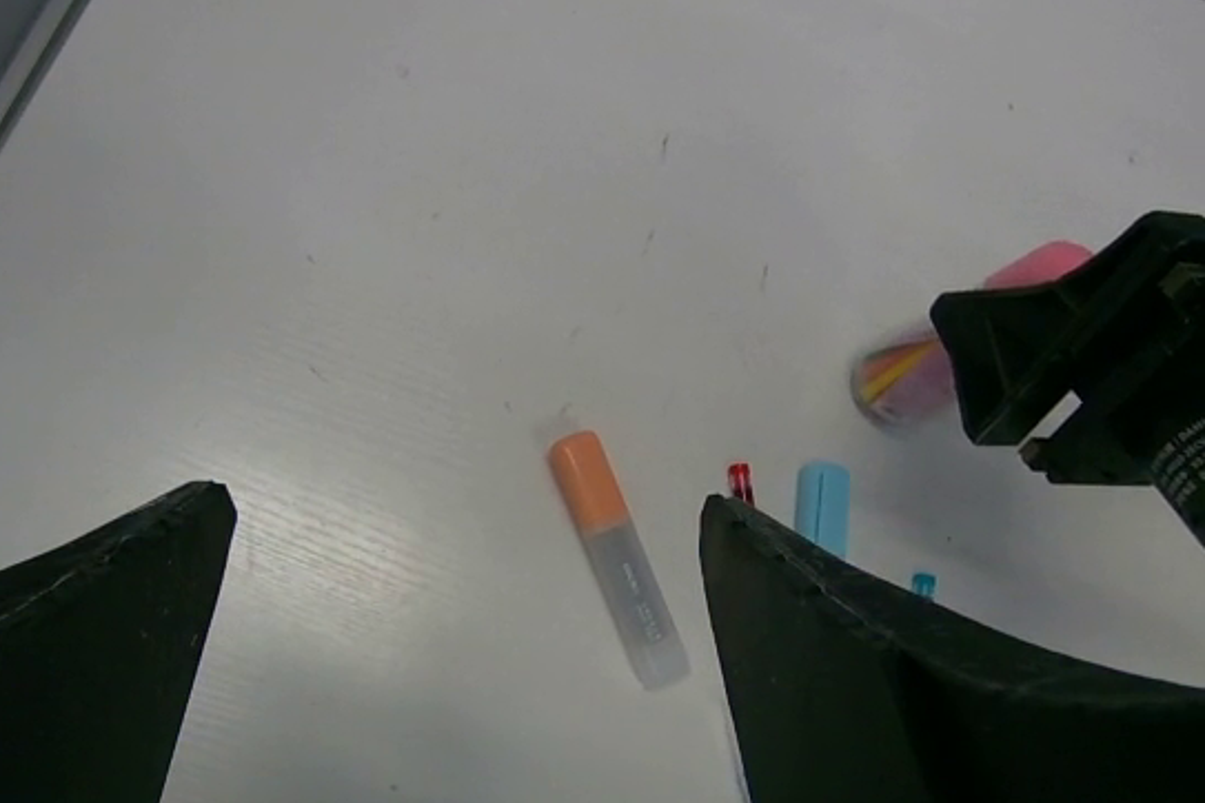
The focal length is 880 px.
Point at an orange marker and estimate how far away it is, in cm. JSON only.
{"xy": [586, 480], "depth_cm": 38.9}
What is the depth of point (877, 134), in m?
0.484
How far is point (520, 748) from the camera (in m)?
0.371
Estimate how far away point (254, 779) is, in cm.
35.0
